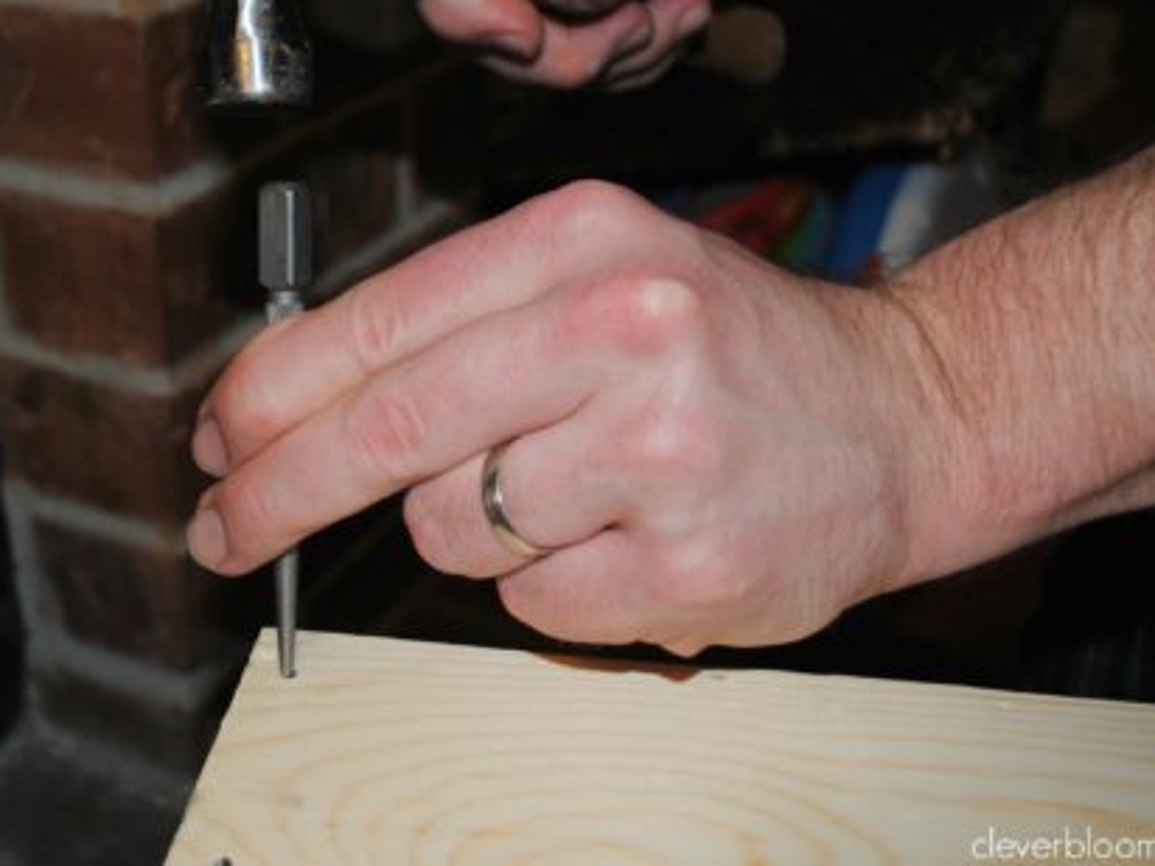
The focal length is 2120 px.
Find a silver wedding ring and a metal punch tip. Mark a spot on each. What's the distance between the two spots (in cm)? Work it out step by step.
Silver wedding ring: at (497, 508), depth ≈ 46.9 cm
Metal punch tip: at (281, 306), depth ≈ 48.2 cm
Gap in the image plane ≈ 6.7 cm
Depth gap = 48.2 - 46.9 = 1.3 cm
Distance = sqrt(gap in the image plane^2 + depth gap^2) = sqrt(6.7^2 + 1.3^2) = 6.8 cm
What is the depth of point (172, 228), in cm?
67.4
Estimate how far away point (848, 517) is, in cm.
47.9
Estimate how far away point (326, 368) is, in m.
0.473
